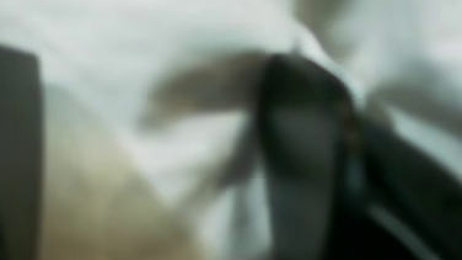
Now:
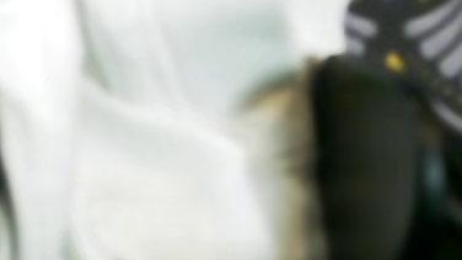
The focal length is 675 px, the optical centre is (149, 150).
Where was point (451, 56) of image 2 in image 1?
out of view
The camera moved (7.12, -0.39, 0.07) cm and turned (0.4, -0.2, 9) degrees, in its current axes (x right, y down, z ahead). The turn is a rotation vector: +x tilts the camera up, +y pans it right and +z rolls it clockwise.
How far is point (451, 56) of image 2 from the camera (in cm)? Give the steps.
In image 1: out of view, so can't triangulate
Depth ≈ 11.7 cm
